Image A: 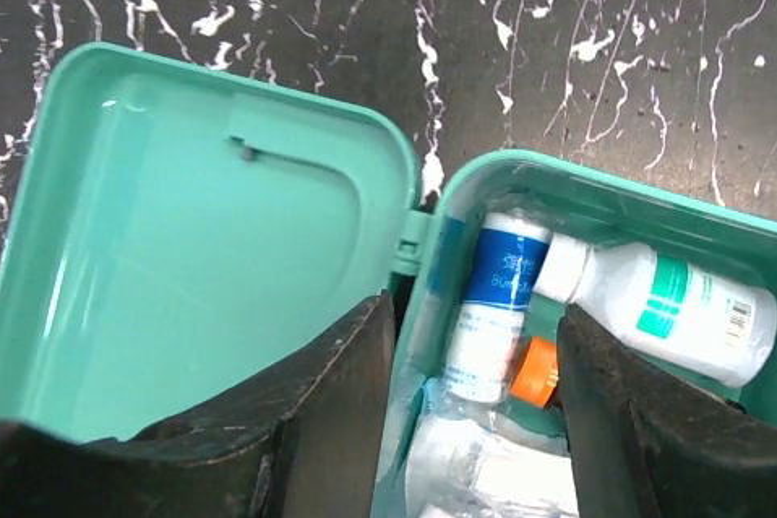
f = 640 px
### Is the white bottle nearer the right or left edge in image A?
right

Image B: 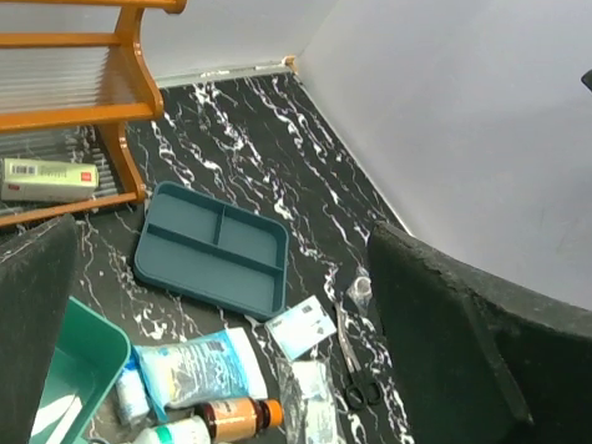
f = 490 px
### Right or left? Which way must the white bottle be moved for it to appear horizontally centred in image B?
right

